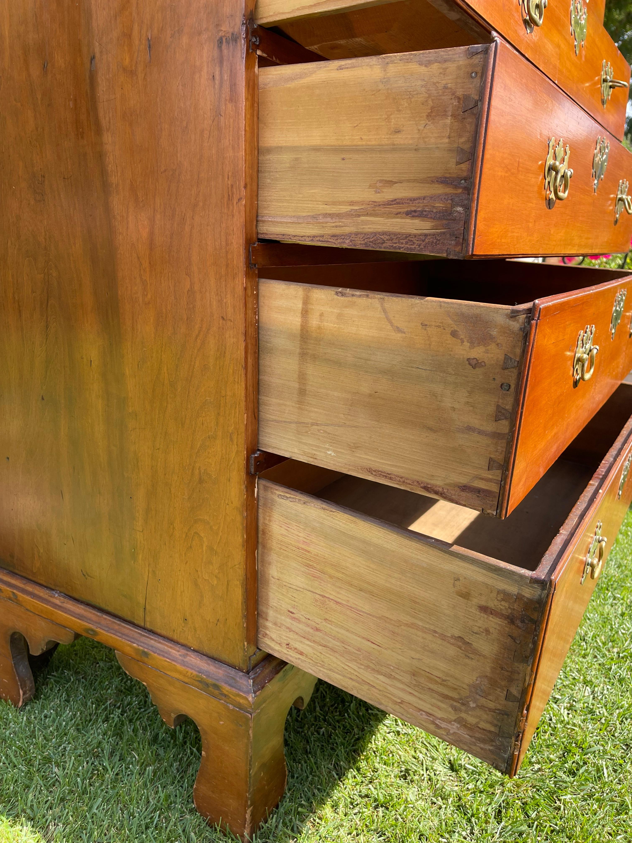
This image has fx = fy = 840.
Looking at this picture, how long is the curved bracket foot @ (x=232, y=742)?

roughly 23 centimeters

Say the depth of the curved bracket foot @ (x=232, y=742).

roughly 86 centimeters

